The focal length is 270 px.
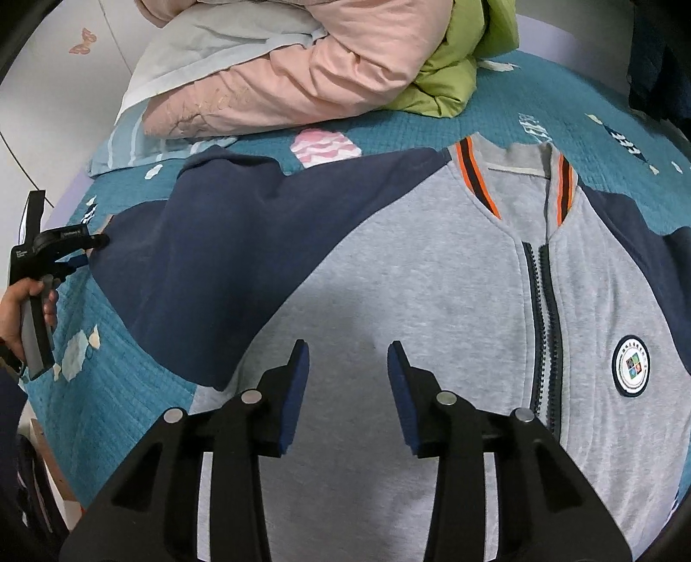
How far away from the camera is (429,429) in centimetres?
6.5

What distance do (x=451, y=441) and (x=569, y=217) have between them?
0.786ft

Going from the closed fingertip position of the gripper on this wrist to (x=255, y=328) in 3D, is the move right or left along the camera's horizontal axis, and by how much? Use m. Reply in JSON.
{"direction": "left", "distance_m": 0.064}

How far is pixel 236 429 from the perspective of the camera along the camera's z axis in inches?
2.40

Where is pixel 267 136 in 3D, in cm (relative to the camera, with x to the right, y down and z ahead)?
(-10.5, -19.1, 30.6)

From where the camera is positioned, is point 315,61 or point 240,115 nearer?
point 315,61

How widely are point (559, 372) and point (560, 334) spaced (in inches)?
1.08

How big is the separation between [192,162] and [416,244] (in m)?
0.19

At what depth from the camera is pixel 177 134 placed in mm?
306

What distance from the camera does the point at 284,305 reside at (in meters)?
0.18

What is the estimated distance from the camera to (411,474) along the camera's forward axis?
0.398ft

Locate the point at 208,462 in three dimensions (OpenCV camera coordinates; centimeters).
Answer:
(-9.7, 12.8, 13.6)

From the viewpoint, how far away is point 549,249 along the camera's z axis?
0.17 m

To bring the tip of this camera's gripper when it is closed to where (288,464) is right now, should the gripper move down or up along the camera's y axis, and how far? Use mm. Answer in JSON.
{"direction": "down", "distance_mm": 78}

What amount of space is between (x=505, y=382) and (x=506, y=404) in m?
0.01

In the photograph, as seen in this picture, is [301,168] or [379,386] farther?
[301,168]

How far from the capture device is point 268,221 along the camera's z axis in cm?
20.0

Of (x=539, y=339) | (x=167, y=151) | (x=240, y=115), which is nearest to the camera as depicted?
(x=539, y=339)

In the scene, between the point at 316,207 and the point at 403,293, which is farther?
the point at 316,207

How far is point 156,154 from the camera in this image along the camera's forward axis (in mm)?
359

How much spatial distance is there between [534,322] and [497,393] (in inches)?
2.22

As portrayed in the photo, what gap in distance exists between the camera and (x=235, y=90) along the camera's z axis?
245mm

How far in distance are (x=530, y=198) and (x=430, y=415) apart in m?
0.22

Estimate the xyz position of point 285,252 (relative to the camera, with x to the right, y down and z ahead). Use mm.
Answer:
(-45, -21, 194)

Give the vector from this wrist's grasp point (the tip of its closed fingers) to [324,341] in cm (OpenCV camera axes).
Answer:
(-1.5, 0.2, 3.9)

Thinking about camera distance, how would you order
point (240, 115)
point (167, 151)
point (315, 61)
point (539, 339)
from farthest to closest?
1. point (167, 151)
2. point (240, 115)
3. point (315, 61)
4. point (539, 339)

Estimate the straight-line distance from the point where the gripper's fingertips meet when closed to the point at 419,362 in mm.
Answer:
51
